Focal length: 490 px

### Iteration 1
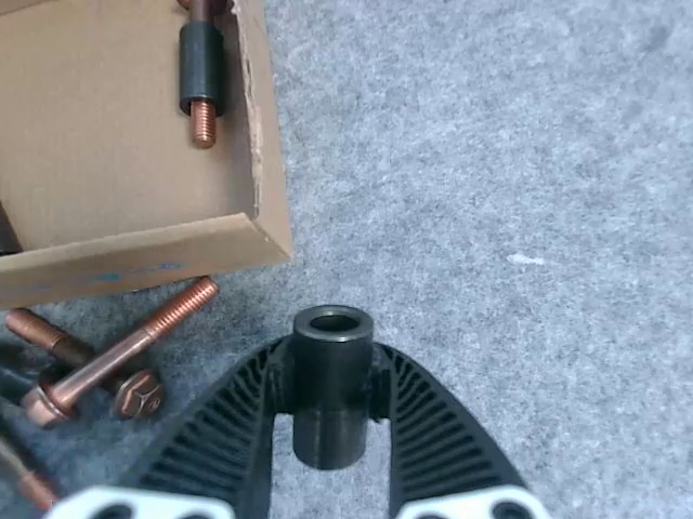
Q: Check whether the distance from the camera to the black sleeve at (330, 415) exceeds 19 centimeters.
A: No

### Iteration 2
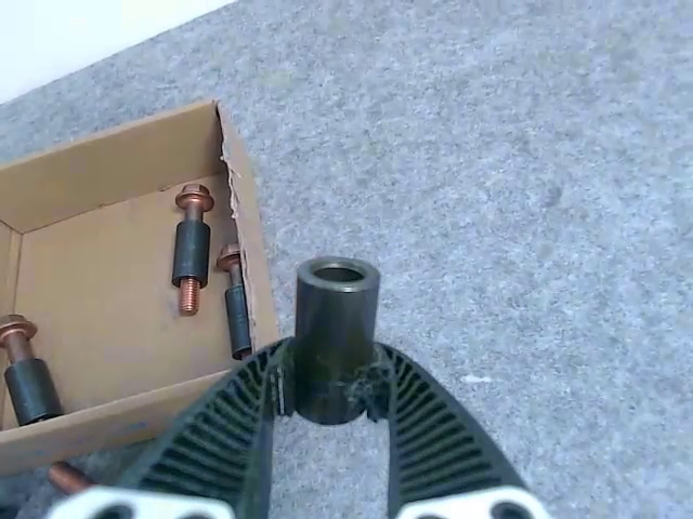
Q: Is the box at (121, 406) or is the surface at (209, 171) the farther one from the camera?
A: Of the box at (121, 406) and the surface at (209, 171), the more distant from the viewpoint is the surface at (209, 171).
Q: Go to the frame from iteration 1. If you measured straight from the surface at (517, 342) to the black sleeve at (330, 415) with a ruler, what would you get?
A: The distance separating the surface at (517, 342) and the black sleeve at (330, 415) is roughly 8.9 centimeters.
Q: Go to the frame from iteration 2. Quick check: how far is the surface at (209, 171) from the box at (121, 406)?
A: The Euclidean distance from the surface at (209, 171) to the box at (121, 406) measures 15.4 centimeters.
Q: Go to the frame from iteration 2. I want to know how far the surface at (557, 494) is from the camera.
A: Looking through the camera, the surface at (557, 494) is about 19.5 centimeters away.
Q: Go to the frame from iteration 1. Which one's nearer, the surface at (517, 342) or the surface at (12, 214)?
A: The nearer to the camera, of the surface at (517, 342) and the surface at (12, 214), is the surface at (517, 342).
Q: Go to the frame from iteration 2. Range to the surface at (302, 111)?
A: The surface at (302, 111) sits 31.2 centimeters from the camera.
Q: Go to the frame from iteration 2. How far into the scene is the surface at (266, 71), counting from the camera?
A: The camera is separated from the surface at (266, 71) by 33.5 centimeters.
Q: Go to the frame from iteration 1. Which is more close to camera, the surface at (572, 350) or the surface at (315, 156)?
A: Between the surface at (572, 350) and the surface at (315, 156), the one that comes first in depth is the surface at (572, 350).
